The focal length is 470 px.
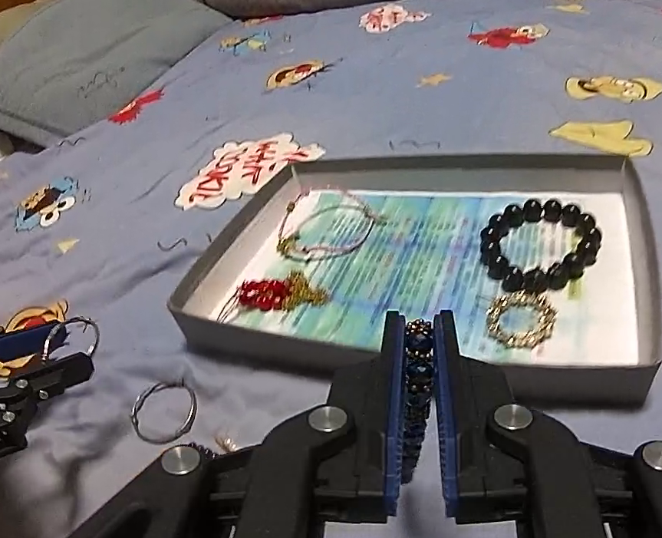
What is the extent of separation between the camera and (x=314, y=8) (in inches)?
41.96

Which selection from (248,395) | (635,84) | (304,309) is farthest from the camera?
(635,84)

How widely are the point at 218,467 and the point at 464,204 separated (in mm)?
320

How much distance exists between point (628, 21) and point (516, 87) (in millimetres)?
372

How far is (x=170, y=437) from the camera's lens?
0.271 m

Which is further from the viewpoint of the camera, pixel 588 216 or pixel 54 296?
pixel 54 296

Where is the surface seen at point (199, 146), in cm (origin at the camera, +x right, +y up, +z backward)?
(-17.3, 15.2, -58.0)

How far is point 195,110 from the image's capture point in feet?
2.293

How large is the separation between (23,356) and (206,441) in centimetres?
13.6

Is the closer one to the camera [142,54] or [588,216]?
[588,216]

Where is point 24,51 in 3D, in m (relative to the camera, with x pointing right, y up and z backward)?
(-0.693, 0.430, -0.788)

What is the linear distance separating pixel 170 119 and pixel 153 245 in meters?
0.340

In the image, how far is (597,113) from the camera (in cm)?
41.3

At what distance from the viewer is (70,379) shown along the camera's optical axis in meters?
0.237

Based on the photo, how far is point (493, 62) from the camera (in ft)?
1.910

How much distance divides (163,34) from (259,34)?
26.7 cm

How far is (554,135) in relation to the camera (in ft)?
1.300

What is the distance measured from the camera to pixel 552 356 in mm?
232

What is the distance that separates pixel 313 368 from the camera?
0.875 ft

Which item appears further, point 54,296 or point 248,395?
point 54,296

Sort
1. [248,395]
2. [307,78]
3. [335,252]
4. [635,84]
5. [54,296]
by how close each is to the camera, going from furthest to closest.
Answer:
[307,78] > [635,84] > [54,296] > [335,252] > [248,395]

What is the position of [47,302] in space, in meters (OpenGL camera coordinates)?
(-0.280, -0.040, -0.402)

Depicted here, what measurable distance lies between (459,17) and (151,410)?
2.799ft
